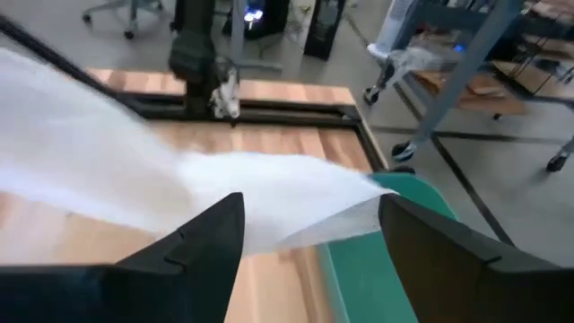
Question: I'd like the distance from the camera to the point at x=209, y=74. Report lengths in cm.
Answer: ~55.0 cm

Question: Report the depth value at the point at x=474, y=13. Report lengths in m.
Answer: ~1.648 m

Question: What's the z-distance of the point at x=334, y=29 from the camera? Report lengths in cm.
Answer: ~230.2 cm

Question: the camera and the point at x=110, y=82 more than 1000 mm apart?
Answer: no

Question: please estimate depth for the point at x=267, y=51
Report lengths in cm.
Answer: ~239.9 cm

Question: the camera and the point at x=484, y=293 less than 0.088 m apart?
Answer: yes

